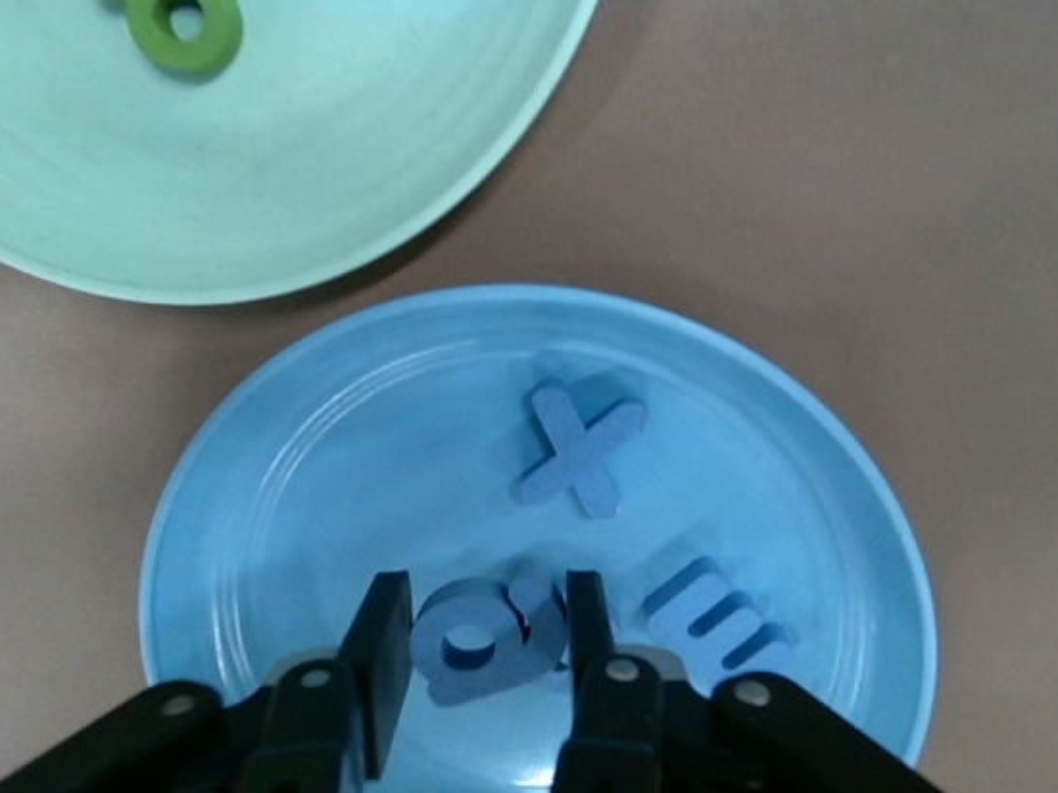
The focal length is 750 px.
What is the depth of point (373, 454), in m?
0.182
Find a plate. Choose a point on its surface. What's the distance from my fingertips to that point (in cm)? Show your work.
Where the fingertips would meet: at (487, 607), depth ≈ 16.4 cm
Plate: at (381, 448), depth ≈ 18.2 cm
Forward = object depth − fingertip depth = 18.2 − 16.4 = 1.8 cm
Right of the fingertips ≈ -2.7 cm
Down from the fingertips ≈ -3.3 cm
Total distance = √(forward² + right² + down²) = √(1.8² + (-2.7)² + (-3.3)²) = 4.6 cm
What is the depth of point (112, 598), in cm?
21.7
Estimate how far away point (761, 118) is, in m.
0.176
